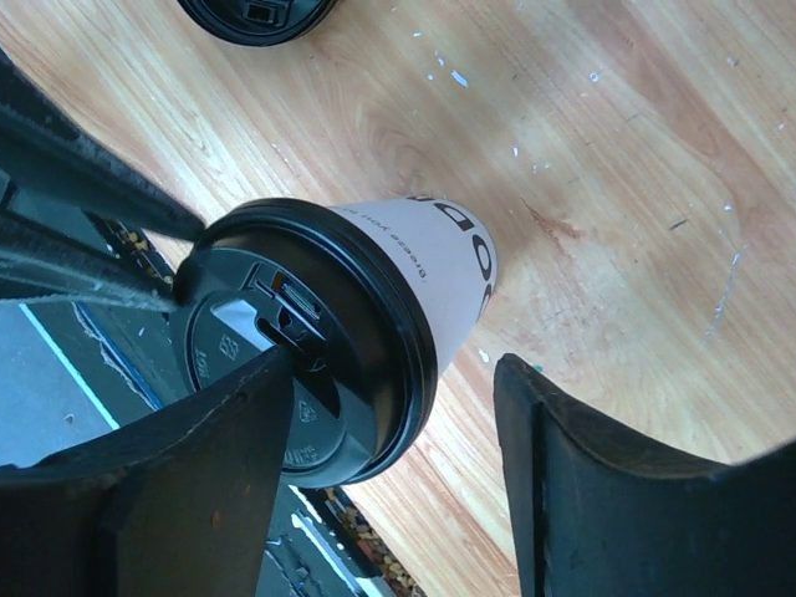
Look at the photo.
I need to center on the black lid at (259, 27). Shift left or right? Left
